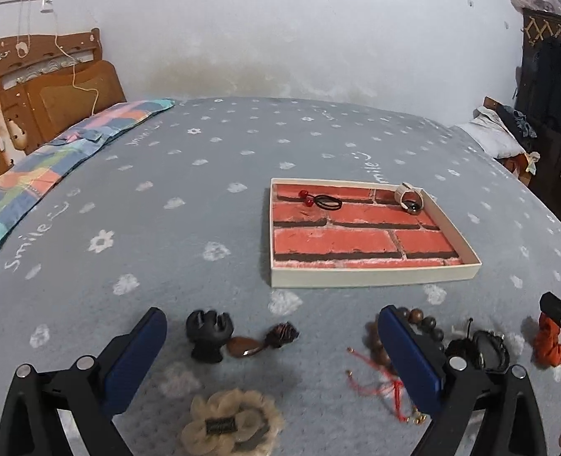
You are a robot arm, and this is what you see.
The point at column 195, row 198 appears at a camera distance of 47.2 centimeters.
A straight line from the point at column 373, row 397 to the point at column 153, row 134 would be 98.1 centimeters long.
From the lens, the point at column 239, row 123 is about 90.8 centimeters away.
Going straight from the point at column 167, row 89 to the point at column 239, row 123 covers 82.8 centimeters.
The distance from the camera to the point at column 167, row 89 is 131.9 centimeters.
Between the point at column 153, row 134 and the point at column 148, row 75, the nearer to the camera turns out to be the point at column 153, row 134.
